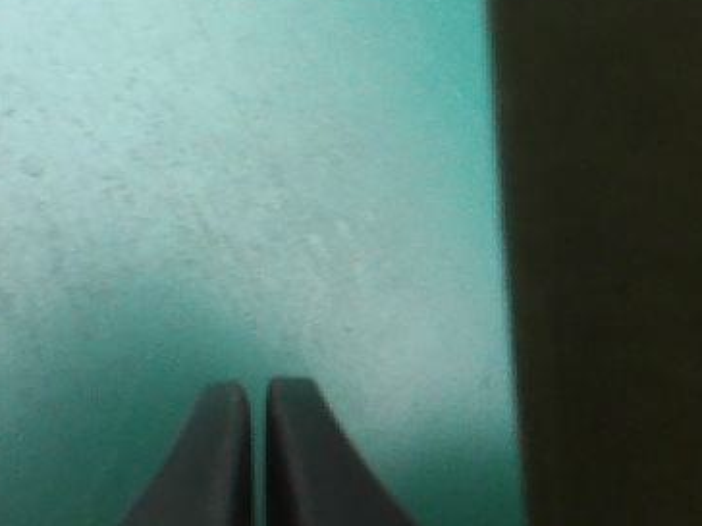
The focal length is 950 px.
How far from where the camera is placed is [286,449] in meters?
0.10

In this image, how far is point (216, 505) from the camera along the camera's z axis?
8.7cm

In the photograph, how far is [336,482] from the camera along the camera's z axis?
9.2 cm

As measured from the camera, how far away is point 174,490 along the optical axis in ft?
0.29

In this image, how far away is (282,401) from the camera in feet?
0.36

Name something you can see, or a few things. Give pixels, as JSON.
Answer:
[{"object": "board", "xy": [683, 249]}]

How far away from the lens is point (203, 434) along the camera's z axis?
100 mm

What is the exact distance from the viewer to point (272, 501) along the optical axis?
10.2 cm

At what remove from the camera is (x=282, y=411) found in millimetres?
107
